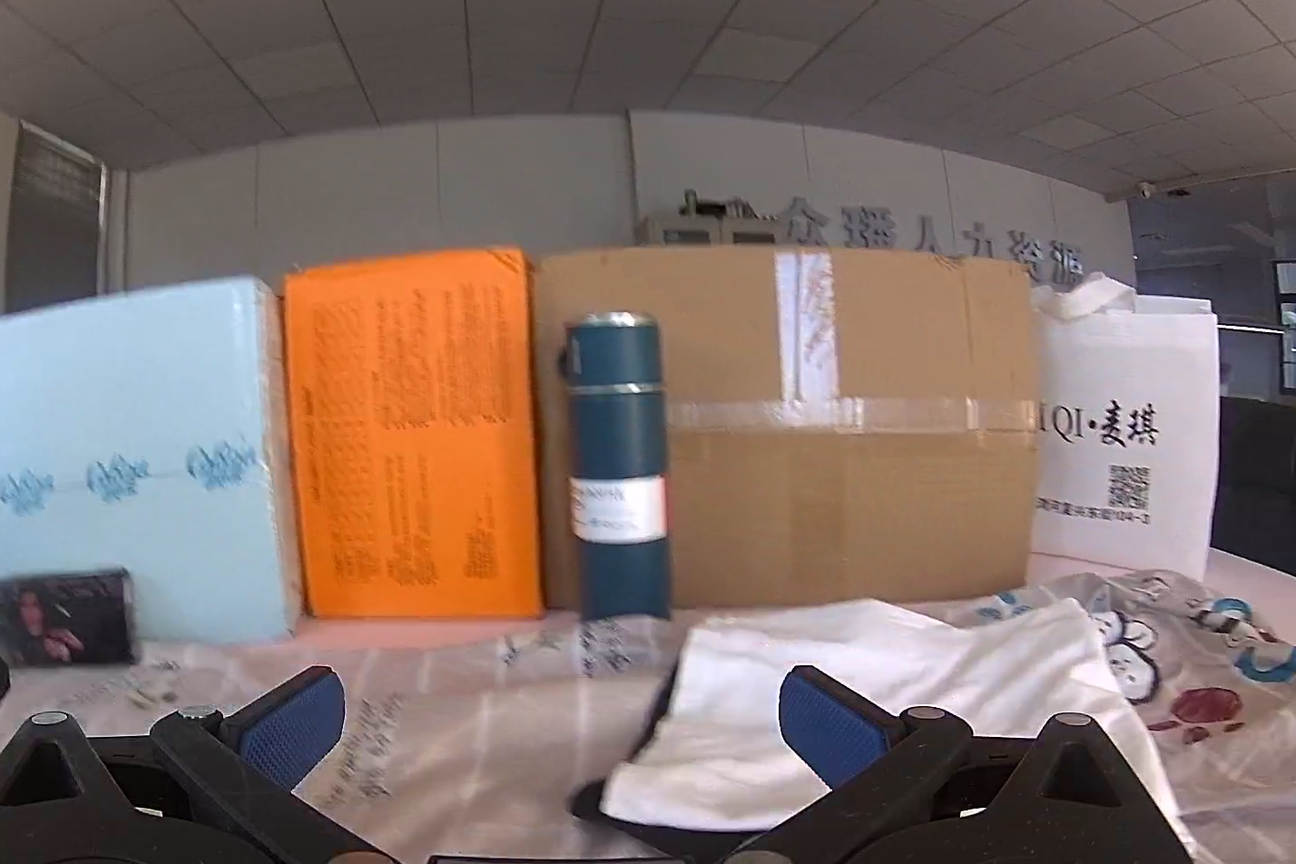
- how far apart the orange box at (410, 398) and the dark blue vacuum bottle at (613, 349)
Give it in inches.
- Approx. 6.8 in
- Work out how far the white garment is from the camera's viewpoint. Give it in inches.
- Approx. 10.3 in
- Need the farther of the orange box at (410, 398) and the dark blue vacuum bottle from the camera.
- The orange box
- Could you work out the distance between the light blue box at (108, 432) and the large cardboard box at (849, 398)? Give it in inches.
- Approx. 22.0 in
